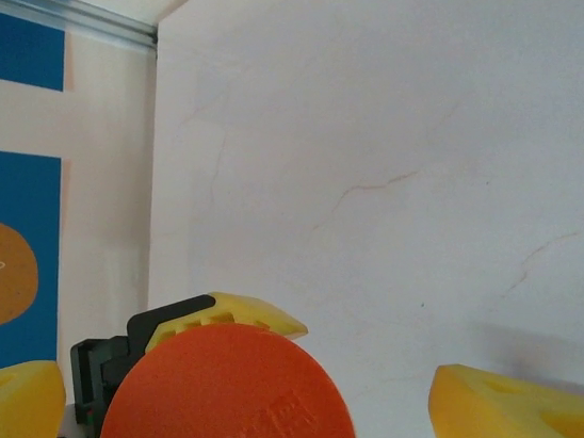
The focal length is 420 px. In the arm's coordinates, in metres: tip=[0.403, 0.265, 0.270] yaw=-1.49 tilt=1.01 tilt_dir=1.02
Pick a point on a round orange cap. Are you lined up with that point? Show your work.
Round orange cap: at (227, 416)
Spot straight below the gripper: (246, 383)
Error right in the image ≈ 0.003 m
Error up in the image ≈ -0.004 m
Image right, in the arm's axes = (cos(yaw), sin(yaw)) = (cos(-1.49), sin(-1.49)) = (0.081, -0.997)
Image up, in the arm's axes = (-sin(yaw), cos(yaw)) = (0.997, 0.081)
Move = error right · image right + error up · image up = 0.003 · (0.081, -0.997) + (-0.004) · (0.997, 0.081) = (-0.004, -0.003) m
Target = tip + move = (0.403, 0.265) + (-0.004, -0.003) = (0.399, 0.262) m
Distance to move = √((-0.004)² + (-0.003)²) = 0.005 m
Lined up (within 0.02 m)? 0.005 < 0.02, so yes
